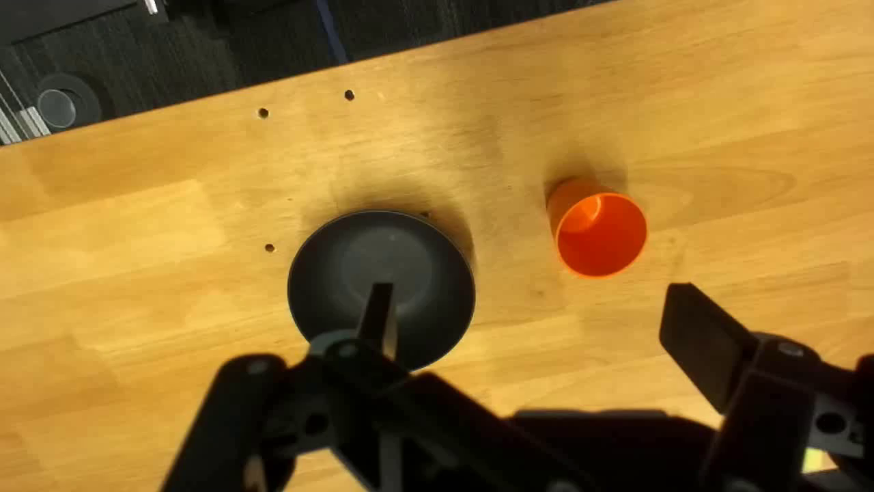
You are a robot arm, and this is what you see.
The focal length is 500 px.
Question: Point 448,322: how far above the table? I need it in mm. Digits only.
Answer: 34

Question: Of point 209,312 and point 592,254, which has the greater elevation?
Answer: point 592,254

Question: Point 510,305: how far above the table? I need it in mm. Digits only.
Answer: 0

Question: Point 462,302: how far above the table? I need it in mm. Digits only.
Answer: 36

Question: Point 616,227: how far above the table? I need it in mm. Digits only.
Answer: 43

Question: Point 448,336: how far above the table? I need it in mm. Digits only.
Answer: 44

